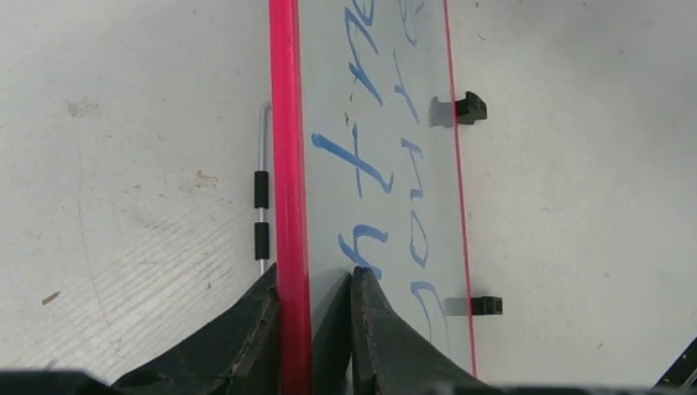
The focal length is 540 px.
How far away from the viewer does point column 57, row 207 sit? 35.0cm
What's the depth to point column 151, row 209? 36.5cm
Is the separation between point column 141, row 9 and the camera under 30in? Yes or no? Yes
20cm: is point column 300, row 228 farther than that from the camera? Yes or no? No
